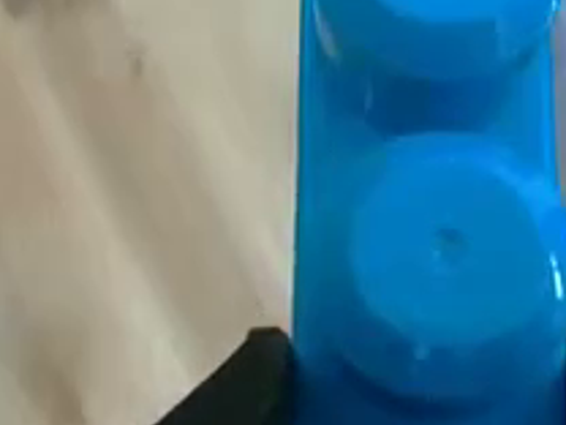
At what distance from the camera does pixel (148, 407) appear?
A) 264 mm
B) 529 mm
A
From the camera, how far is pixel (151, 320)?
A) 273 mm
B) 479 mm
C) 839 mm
A
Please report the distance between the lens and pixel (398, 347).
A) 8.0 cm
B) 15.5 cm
A
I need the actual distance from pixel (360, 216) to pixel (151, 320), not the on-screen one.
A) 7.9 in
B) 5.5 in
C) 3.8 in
A
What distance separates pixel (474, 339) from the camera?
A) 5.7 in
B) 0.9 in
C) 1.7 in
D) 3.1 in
D
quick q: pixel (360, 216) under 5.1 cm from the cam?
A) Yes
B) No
B
